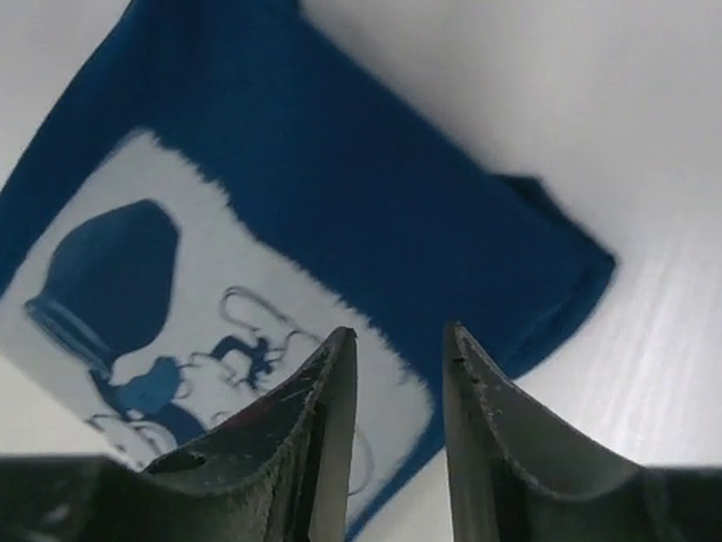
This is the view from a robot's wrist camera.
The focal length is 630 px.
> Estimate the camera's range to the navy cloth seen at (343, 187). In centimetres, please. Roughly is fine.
It's 27 cm away.
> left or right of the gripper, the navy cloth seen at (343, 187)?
Left, no doubt.
